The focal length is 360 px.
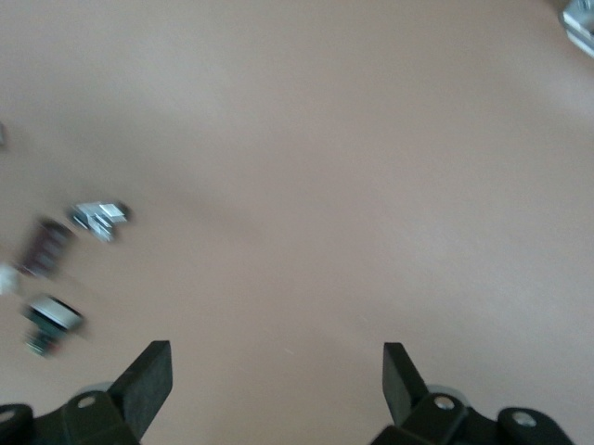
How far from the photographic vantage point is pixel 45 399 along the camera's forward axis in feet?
1.439

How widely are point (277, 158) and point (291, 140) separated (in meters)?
0.027

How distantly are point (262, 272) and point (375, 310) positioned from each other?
14.0 centimetres

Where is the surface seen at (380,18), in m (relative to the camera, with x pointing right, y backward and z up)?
(0.089, -0.393, 0.230)

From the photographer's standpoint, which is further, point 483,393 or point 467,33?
point 483,393

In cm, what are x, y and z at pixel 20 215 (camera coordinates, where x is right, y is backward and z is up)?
(-32.9, -42.0, 1.3)

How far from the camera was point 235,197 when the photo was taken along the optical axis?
413 mm

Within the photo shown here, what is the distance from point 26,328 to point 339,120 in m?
0.447

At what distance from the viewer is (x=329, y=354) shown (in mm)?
426

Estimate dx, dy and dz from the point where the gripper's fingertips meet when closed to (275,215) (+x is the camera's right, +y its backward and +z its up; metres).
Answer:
(-0.018, -0.249, 0.075)

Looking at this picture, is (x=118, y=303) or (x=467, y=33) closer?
(x=467, y=33)

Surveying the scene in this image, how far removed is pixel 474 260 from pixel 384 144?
16.9 cm

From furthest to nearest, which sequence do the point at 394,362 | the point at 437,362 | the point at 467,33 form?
the point at 437,362, the point at 467,33, the point at 394,362

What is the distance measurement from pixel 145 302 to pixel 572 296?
0.500 metres

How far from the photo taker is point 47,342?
41.5 cm

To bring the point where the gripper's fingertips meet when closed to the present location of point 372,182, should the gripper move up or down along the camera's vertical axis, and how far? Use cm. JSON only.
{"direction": "up", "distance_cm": 11.3}

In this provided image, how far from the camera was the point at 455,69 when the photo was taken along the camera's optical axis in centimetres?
39.5

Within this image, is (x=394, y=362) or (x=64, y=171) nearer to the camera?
(x=394, y=362)

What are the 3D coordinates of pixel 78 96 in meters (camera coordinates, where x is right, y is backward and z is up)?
(-0.253, -0.407, 0.148)

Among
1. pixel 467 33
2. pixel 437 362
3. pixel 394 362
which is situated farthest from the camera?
pixel 437 362

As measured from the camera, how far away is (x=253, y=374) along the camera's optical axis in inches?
16.94

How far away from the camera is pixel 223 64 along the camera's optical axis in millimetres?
400

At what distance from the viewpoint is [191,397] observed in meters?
0.434

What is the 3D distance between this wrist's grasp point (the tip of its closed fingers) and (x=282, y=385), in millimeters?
296

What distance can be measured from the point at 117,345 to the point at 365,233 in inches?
12.80

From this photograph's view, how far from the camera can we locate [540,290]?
1.359ft

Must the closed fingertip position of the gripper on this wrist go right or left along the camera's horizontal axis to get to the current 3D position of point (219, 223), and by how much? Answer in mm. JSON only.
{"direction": "left", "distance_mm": 83}
